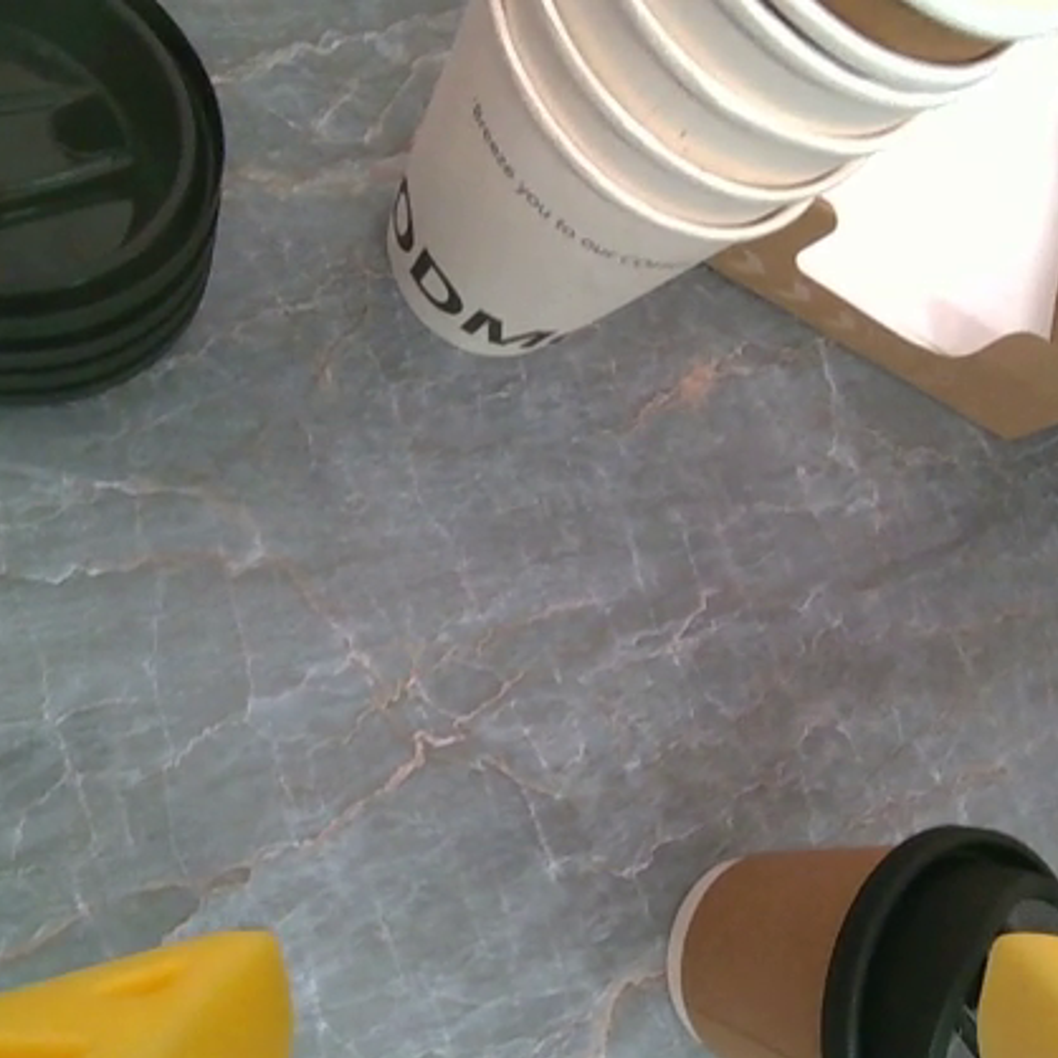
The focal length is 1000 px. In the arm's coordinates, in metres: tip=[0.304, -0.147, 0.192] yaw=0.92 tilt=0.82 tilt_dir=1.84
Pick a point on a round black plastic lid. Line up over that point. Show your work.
Round black plastic lid: pixel (922, 904)
Where the gripper would land: (248, 862)
Error right in the picture ≈ 0.125 m
Error up in the picture ≈ -0.010 m
Picture right, in the arm's axes = (cos(yaw), sin(yaw)) = (cos(0.92), sin(0.92)) = (0.606, 0.796)
Picture up, in the arm's axes = (-sin(yaw), cos(yaw)) = (-0.796, 0.606)
Move = error right × picture right + error up × picture up = 0.125 × (0.606, 0.796) + (-0.010) × (-0.796, 0.606) = (0.084, 0.093) m
Goal = tip + move = (0.304, -0.147) + (0.084, 0.093) = (0.388, -0.054) m
Length of the move = √(0.084² + 0.093²) = 0.125 m
Lined up to begin with (within 0.02 m)? 0.125 ≥ 0.02, so no
